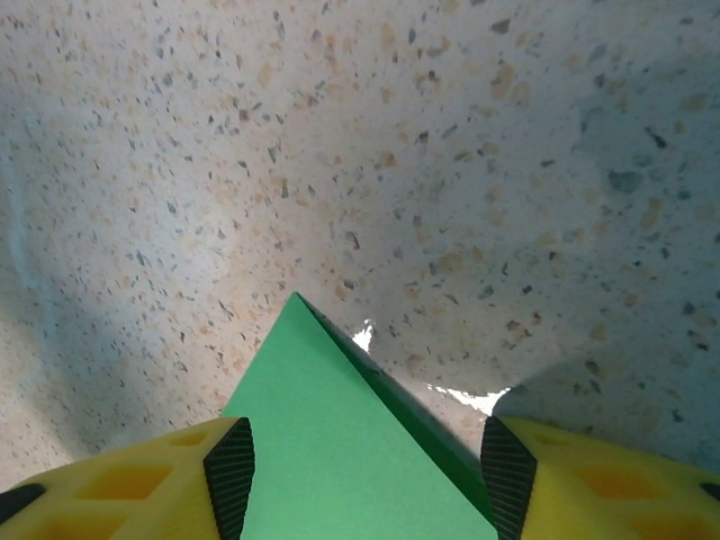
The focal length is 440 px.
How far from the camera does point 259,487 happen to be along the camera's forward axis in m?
0.142

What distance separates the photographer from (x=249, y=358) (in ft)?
0.422

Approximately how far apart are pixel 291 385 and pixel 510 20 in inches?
3.85

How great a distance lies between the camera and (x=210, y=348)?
0.137 meters

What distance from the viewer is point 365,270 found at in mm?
100

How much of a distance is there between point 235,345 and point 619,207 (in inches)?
4.09

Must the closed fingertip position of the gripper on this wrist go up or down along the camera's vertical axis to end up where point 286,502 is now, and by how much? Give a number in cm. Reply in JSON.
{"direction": "down", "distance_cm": 3.7}

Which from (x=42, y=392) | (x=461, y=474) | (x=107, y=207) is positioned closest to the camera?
(x=461, y=474)

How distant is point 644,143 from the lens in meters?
0.067

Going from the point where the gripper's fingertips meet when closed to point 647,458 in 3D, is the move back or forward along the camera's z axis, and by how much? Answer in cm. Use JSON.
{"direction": "back", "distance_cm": 2.4}

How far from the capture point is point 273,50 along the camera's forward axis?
0.319 feet

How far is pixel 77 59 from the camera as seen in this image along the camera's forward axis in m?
0.136

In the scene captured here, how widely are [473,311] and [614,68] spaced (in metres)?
0.047

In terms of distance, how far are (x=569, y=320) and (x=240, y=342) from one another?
0.293ft

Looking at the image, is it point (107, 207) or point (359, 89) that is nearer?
point (359, 89)

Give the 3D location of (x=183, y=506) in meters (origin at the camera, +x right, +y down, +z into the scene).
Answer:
(-0.025, 0.032, 0.061)

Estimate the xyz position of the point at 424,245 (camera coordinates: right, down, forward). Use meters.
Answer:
(0.013, -0.006, 0.090)

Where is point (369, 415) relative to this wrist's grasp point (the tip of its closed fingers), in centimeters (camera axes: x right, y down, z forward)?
(0.1, 0.0, 1.6)

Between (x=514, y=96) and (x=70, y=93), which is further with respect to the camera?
(x=70, y=93)

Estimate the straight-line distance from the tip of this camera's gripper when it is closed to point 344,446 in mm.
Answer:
26

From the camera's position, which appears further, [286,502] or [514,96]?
[286,502]

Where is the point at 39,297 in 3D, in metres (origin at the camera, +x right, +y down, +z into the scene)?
(-0.143, 0.010, 0.194)

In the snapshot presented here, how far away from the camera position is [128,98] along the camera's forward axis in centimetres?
12.8

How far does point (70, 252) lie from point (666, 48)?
0.626 ft

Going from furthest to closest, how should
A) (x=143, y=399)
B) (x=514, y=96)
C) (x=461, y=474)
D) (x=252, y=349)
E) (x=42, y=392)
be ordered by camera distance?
(x=42, y=392), (x=143, y=399), (x=252, y=349), (x=461, y=474), (x=514, y=96)

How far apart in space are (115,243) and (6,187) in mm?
77

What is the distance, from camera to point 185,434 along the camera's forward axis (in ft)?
0.261
